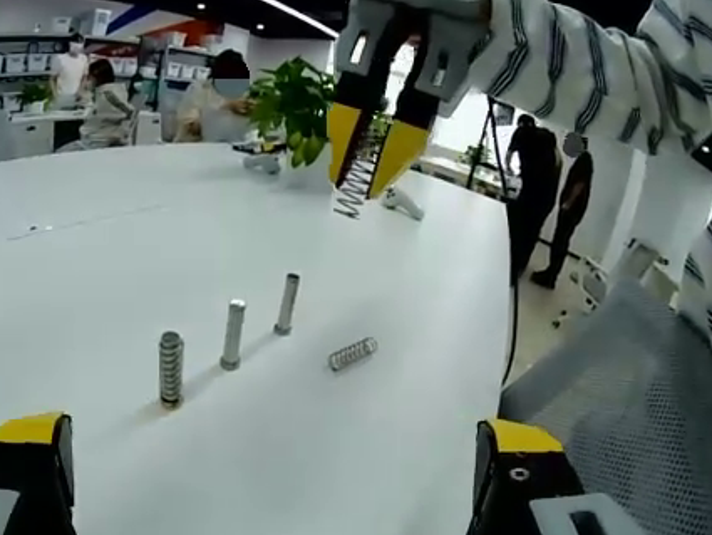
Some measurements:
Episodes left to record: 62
1. How far from the camera would you say the loose spring near column 352, row 353 is?
roughly 30.5cm
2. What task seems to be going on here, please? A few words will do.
Placing springs onto metal posts
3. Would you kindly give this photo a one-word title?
Assembly
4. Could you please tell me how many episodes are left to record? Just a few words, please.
62 episodes
5. From this vantage point, how far off is pixel column 240, row 279?
roughly 38.8cm
6. What's the depth to pixel column 12, row 190?
roughly 42.7cm
7. Estimate the distance from the camera to pixel column 546, row 297.
roughly 310.9cm
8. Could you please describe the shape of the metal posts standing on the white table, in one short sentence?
They are slim, upright cylinders.
